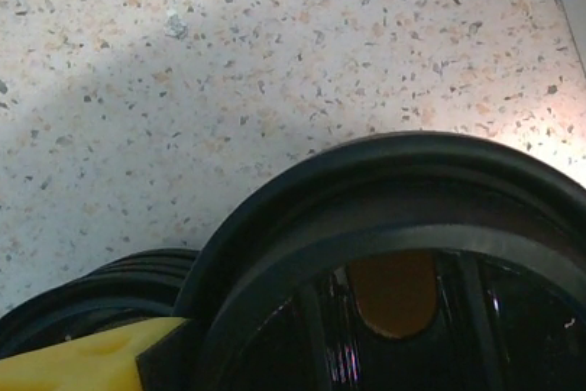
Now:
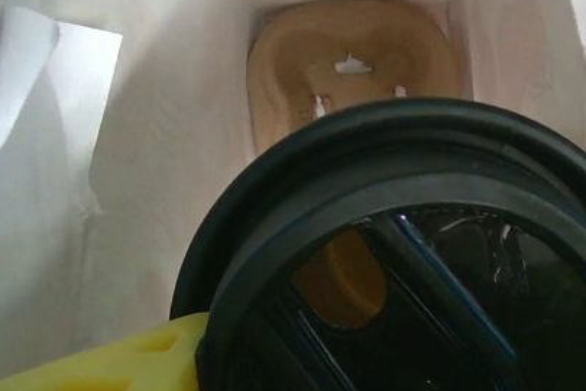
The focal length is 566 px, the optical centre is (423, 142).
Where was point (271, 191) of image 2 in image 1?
on the gripper
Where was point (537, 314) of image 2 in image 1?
moved
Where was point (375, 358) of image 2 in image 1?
moved
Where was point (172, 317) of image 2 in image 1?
on the gripper
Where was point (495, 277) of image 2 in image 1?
moved
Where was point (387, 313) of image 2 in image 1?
moved
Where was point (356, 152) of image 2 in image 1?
moved
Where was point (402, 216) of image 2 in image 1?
moved
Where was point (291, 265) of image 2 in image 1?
on the gripper
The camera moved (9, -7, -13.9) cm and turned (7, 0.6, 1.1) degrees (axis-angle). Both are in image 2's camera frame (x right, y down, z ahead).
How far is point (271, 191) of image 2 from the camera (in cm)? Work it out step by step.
Same point in image 1: it moves with the camera, so can't triangulate
Depth by eye ≈ 9.0 cm
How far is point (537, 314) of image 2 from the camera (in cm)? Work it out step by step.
Same point in image 1: it moved, so can't triangulate
Depth by eye ≈ 8.1 cm
